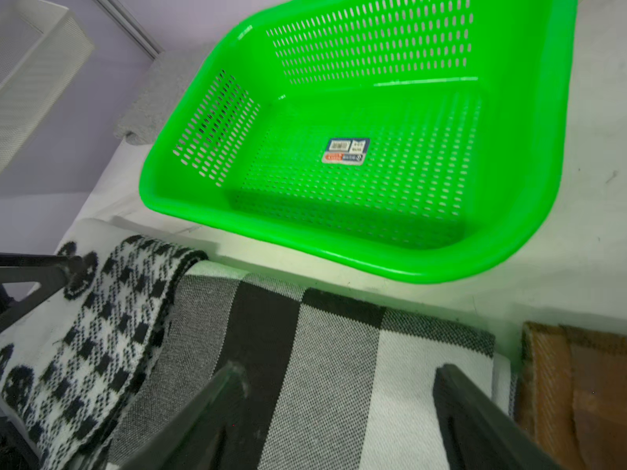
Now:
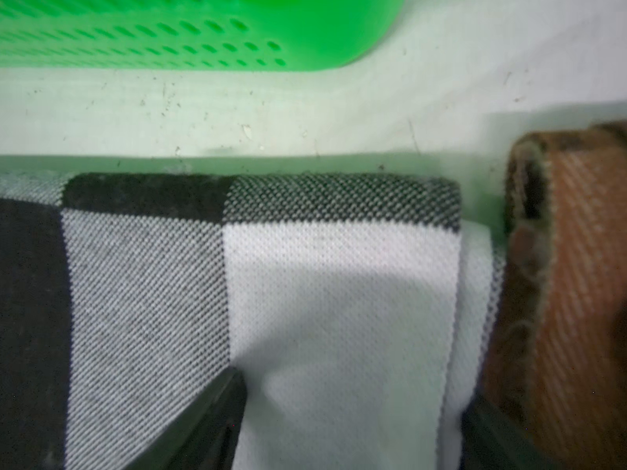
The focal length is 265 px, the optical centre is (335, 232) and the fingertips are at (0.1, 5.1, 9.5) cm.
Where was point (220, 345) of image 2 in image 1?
[367, 390]
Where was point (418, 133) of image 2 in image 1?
[477, 304]
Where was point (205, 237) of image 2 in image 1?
[370, 333]
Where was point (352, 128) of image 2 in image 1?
[442, 294]
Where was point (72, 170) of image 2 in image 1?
[304, 285]
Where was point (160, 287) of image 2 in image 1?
[340, 352]
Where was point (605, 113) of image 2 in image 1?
[567, 319]
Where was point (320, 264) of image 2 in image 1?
[425, 359]
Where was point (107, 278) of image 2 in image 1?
[313, 341]
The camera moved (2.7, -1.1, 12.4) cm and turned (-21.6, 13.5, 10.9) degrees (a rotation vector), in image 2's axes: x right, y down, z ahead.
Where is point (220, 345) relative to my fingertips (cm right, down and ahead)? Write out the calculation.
In image 1: (367, 390)
Lens distortion: small
Without the rotation = (367, 390) rotated by (21.6, -13.5, -10.9) degrees = (320, 272)
Shift in x = 320 - 220 = 100 px
Pixels from centre = 320 - 335 = -15 px
Depth = (focal length * move right - pixels from centre * move ahead) / shift = (265 * 2.7 - (-15) * 12.4) / 100 = (715.5 - (-186)) / 100 = 901.5 / 100 = 9.0 cm
Right of the camera ≈ -3.9 cm
Down from the camera ≈ 3.6 cm
From the fingertips = (right, down, depth) - fingertips = (-3.9, 3.6, 9.0) - (0.1, 5.1, 9.5) = (-4.0, -1.5, -0.5) cm
Is that point where the fingertips would close? maybe
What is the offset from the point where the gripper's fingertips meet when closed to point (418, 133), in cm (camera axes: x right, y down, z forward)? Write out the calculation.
In image 1: (477, 304)
Lens distortion: small, but non-square pixels can throw off triangulation
Depth by eye ≈ 10.1 cm
Right of the camera ≈ 3.2 cm
Down from the camera ≈ -3.5 cm
From the fingertips = (right, down, depth) - fingertips = (3.2, -3.5, 10.1) - (0.1, 5.1, 9.5) = (3.1, -8.6, 0.6) cm
Is that point where the fingertips would close? no
